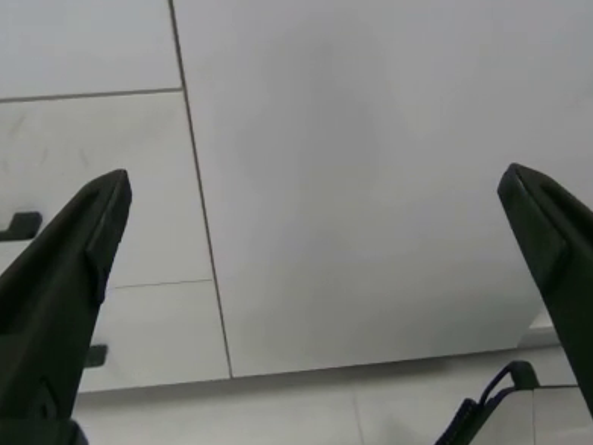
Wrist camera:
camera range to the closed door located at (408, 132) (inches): 14.7
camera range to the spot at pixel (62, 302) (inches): 3.5
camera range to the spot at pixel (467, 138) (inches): 15.2
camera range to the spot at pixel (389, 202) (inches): 16.6
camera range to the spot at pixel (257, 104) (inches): 13.2
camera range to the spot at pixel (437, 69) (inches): 13.3
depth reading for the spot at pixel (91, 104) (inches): 12.6
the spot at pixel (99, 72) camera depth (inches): 12.1
